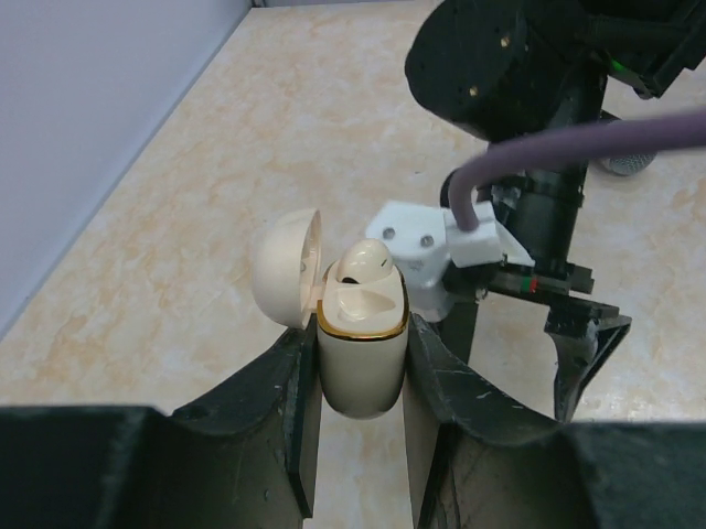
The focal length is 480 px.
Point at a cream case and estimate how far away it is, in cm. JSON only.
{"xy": [357, 298], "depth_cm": 11.8}
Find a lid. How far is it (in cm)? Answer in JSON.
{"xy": [286, 263], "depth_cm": 10.6}
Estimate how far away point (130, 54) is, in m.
0.668
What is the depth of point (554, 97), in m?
0.222
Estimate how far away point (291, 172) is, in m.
0.583
